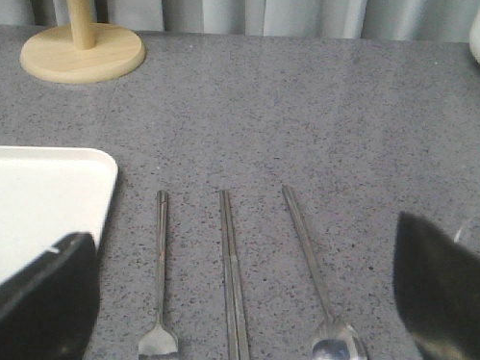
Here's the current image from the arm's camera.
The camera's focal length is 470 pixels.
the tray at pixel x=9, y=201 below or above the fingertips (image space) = Above
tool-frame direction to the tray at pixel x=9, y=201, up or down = Down
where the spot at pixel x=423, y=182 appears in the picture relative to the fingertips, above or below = Above
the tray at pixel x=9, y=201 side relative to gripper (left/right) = Left
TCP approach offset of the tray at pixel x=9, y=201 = 24.8 cm
